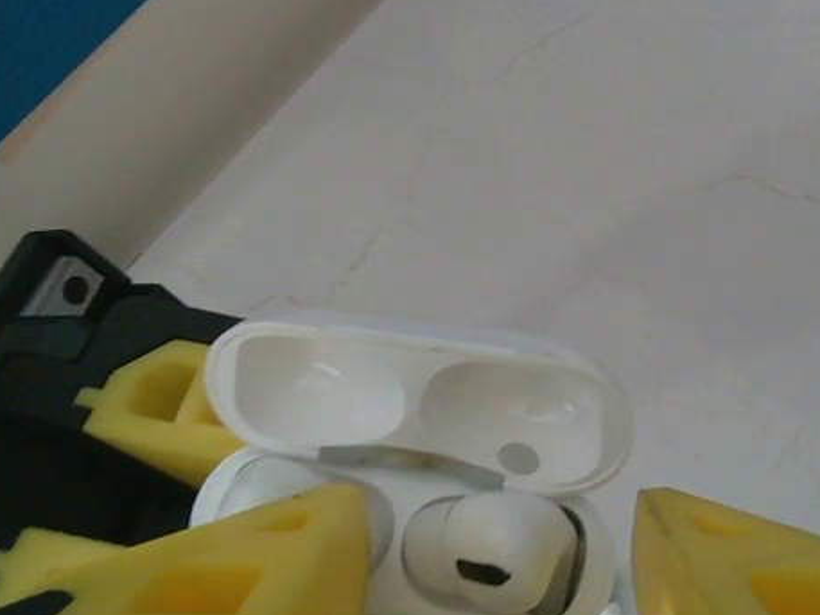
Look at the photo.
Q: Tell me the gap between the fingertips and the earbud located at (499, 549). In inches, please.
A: Estimated at 0.3 in.
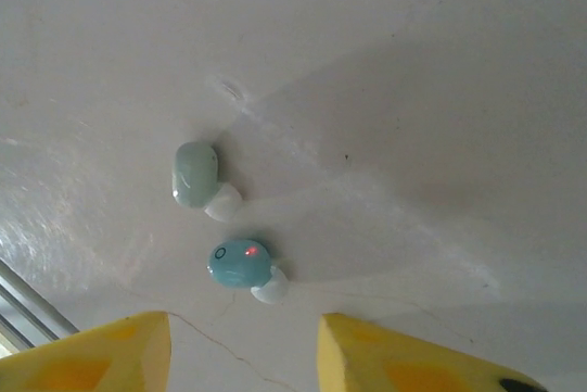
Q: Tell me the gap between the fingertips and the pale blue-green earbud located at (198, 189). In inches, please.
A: Estimated at 2.0 in.
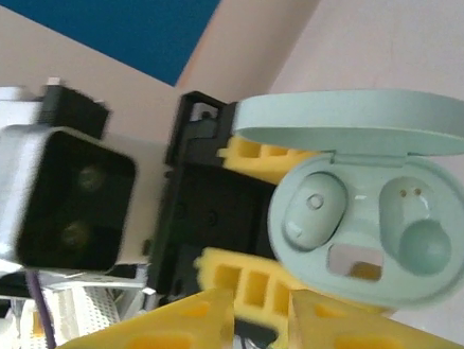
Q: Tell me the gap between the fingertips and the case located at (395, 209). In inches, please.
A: Estimated at 1.7 in.
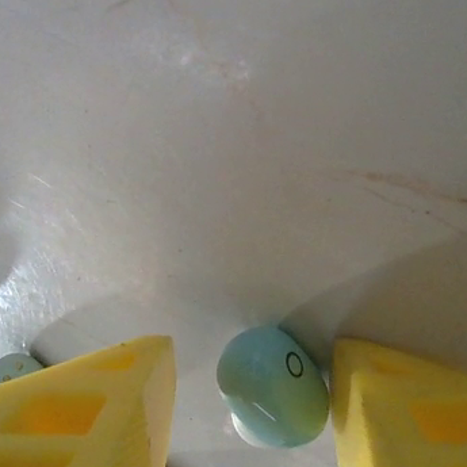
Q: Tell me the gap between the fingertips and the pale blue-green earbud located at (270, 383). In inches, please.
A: Estimated at 0.3 in.
